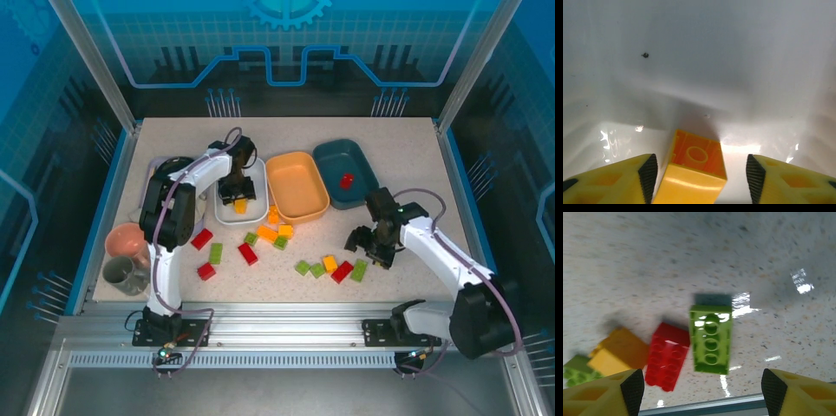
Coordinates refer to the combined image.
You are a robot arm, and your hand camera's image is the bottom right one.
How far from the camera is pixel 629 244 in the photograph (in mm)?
118

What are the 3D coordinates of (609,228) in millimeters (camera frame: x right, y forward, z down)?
(-63, 115, -61)

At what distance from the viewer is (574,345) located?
0.611 feet

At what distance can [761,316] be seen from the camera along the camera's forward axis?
12.8 centimetres

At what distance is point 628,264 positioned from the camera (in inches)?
4.96

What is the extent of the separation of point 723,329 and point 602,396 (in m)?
0.088

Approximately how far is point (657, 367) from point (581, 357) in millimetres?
109

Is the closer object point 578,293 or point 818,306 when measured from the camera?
point 818,306

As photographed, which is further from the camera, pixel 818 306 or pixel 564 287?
pixel 564 287

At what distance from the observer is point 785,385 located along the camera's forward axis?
69mm

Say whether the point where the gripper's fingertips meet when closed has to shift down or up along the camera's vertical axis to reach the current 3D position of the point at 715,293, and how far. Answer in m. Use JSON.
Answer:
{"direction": "up", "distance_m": 0.051}

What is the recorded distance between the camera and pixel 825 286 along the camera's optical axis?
0.357 ft

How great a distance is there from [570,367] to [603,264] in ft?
0.414

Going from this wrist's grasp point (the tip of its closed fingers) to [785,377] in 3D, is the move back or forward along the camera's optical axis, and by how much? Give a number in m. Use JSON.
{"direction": "back", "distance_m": 0.017}

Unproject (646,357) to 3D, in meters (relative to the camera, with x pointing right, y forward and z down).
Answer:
(-0.050, 0.155, 0.040)

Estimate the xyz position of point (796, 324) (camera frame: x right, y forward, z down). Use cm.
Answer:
(7.3, 12.6, 0.7)

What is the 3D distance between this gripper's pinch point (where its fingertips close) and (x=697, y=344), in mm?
48

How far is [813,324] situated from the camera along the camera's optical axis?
123 mm

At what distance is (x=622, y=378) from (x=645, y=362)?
0.078m

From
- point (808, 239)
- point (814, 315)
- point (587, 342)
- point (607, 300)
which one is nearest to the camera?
point (808, 239)

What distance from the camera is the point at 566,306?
6.25 inches

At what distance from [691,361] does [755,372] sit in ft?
0.204

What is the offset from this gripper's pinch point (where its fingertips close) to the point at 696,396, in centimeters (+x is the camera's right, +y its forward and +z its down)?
(-0.6, 10.1, 6.0)

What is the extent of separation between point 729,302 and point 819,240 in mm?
66

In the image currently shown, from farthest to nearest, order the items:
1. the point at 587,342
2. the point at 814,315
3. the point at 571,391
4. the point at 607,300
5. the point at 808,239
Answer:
the point at 587,342
the point at 607,300
the point at 814,315
the point at 808,239
the point at 571,391

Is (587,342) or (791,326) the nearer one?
(791,326)

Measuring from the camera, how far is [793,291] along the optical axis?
0.114 metres
